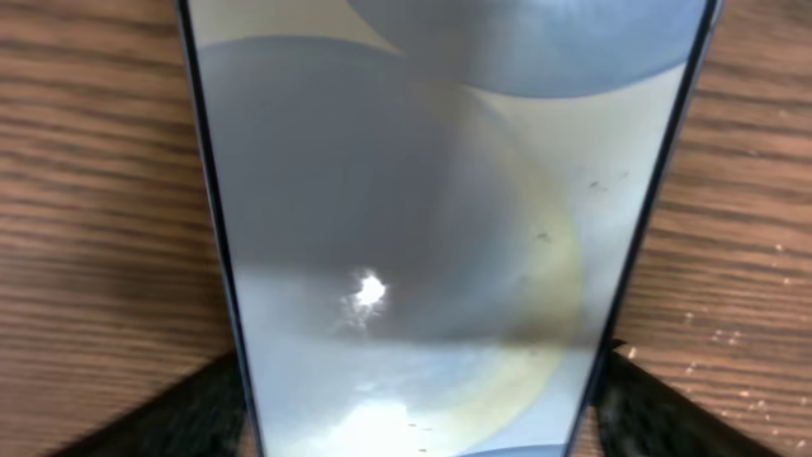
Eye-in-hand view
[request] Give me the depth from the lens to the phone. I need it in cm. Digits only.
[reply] 6.7
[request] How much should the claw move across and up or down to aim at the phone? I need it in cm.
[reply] 0.6 right, 5.7 up
